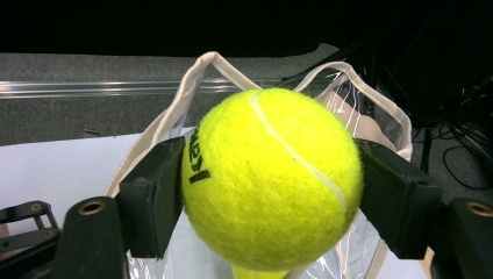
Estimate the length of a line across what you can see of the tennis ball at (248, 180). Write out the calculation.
Physical span ≈ 5.9 cm
Edges: (181, 180), (362, 180)
Span in the image = 362 − 181 = 181 px
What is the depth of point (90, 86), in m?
1.16
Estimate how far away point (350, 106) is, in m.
0.31
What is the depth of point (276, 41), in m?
1.31
